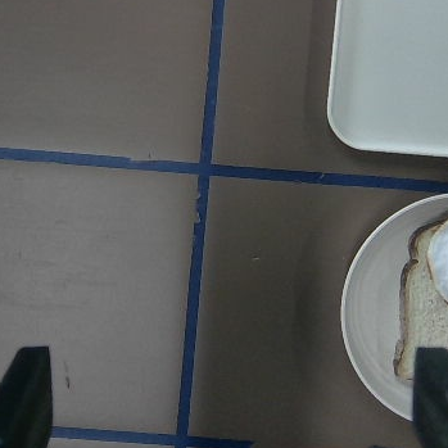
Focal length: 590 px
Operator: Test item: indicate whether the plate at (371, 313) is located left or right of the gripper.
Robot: Right.
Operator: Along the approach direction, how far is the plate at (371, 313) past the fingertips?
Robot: Roughly 0.333m.
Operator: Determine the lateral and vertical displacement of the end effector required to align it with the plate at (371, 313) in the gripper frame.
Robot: Right 0.148m, down 0.119m.
